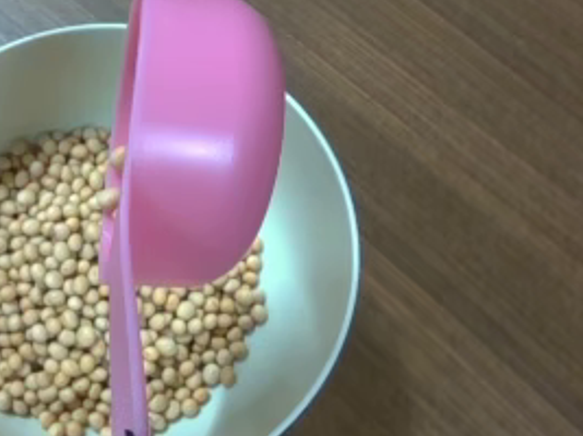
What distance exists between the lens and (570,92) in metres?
0.412

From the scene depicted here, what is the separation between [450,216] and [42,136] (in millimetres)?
203

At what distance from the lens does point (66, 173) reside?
0.907 feet

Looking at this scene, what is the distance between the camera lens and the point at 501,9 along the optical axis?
426 millimetres

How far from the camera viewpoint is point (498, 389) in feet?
1.122

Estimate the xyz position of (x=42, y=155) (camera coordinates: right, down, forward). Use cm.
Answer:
(-10.3, -2.6, 28.1)

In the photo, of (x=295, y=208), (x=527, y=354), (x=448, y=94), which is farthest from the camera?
(x=448, y=94)

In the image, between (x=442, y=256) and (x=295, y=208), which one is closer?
(x=295, y=208)

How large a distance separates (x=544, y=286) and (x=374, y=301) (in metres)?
0.083

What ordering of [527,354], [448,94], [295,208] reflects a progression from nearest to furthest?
1. [295,208]
2. [527,354]
3. [448,94]

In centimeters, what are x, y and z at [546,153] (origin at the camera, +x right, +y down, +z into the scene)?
(12.8, -3.3, 39.5)

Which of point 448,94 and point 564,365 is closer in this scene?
point 564,365

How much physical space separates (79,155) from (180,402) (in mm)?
107

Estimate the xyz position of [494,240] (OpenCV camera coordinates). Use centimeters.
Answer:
(9.6, 1.1, 37.0)

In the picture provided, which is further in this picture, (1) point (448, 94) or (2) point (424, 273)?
(1) point (448, 94)

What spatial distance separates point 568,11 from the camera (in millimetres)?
433

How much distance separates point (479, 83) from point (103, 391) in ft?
0.855

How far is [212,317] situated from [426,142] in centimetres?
16.6

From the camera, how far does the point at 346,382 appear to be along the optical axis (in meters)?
0.330

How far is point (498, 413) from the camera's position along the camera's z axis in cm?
33.8

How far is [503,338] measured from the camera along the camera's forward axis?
1.153 ft

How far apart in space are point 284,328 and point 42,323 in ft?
0.301

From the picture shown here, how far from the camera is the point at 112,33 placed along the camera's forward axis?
260 millimetres
